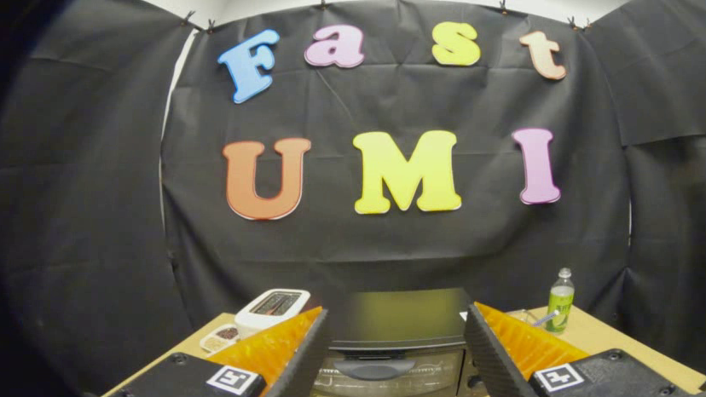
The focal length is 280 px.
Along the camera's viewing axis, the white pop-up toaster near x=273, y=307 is 53.3cm out.
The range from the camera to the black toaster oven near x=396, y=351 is 30.8cm.
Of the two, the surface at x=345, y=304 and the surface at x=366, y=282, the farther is the surface at x=366, y=282.
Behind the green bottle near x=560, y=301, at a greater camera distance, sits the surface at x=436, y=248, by 36.7cm.
